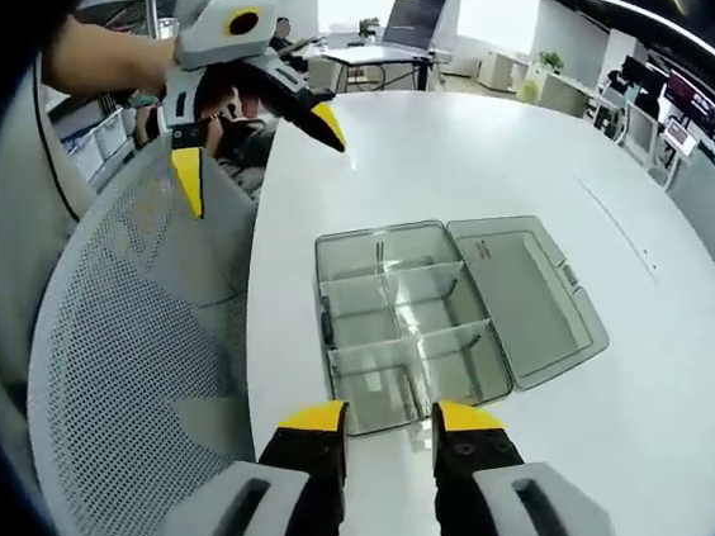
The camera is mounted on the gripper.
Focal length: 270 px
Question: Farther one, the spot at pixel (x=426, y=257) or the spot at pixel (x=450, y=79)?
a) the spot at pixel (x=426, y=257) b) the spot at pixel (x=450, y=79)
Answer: b)

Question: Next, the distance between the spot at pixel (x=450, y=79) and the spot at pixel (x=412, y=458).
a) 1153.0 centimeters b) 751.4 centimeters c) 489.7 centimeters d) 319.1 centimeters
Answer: c)

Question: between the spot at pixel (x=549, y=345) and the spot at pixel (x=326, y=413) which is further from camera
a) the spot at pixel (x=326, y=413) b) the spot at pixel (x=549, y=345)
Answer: b)

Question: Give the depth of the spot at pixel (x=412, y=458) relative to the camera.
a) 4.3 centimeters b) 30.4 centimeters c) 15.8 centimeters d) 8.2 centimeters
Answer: c)

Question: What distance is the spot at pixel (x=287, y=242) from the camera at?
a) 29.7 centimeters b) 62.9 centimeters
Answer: a)

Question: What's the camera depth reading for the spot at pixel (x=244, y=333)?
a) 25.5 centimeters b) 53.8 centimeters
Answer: a)

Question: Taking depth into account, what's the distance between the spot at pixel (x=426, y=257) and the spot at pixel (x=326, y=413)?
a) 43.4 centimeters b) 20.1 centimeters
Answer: b)

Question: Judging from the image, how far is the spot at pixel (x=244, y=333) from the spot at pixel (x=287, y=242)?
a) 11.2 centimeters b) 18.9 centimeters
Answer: a)

